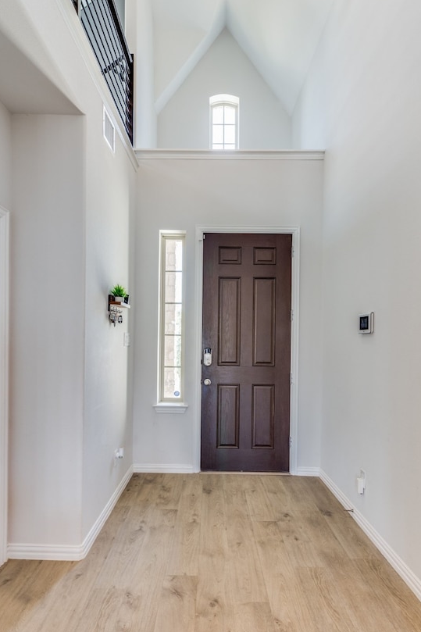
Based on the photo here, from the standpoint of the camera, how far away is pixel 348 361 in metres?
2.83

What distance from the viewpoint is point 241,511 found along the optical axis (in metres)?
2.70

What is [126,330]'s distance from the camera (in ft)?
10.6

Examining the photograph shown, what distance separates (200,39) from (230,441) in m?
4.89

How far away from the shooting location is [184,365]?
3538 mm

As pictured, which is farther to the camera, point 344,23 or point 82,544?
point 344,23

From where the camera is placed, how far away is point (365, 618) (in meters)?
1.65

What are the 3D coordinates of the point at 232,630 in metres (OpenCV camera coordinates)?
(0.09, 1.31, 1.56)

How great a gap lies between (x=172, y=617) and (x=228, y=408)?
196 centimetres

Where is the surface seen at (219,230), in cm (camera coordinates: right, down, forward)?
(8, -76, 358)

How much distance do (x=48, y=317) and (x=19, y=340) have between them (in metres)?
0.21

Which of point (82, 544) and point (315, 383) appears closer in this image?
point (82, 544)

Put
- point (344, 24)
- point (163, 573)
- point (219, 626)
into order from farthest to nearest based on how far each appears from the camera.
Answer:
1. point (344, 24)
2. point (163, 573)
3. point (219, 626)

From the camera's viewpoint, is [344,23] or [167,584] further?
[344,23]

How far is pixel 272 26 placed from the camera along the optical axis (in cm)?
428

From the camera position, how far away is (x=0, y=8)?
150cm

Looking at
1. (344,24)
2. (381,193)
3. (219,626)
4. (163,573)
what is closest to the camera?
(219,626)

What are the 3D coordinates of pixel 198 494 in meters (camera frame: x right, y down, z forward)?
(-0.09, 1.39, 2.97)

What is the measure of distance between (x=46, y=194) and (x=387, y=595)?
2663mm

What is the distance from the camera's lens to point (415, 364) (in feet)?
6.27

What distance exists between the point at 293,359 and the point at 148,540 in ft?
6.25

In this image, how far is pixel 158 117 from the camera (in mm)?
5645

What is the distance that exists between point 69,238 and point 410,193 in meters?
1.81
